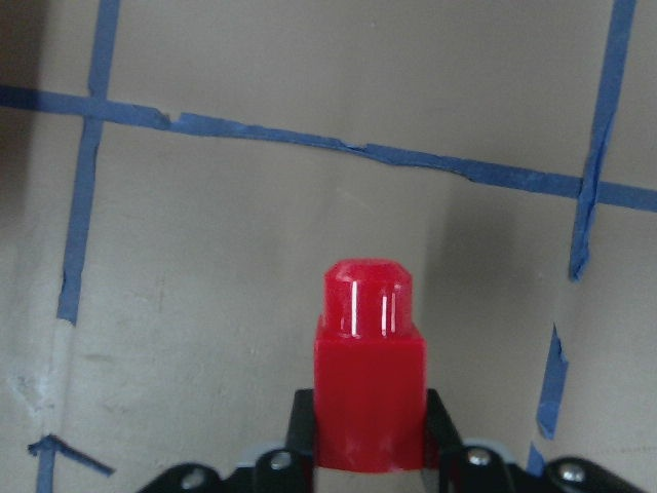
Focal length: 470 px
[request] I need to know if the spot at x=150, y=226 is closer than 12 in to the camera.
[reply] yes
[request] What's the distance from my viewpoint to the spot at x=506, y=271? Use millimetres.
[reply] 226 mm
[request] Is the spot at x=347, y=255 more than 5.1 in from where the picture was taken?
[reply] yes
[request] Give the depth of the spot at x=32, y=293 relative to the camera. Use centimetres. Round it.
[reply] 24 cm
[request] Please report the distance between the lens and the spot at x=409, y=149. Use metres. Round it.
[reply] 0.22 m
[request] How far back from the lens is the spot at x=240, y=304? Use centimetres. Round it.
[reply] 23 cm
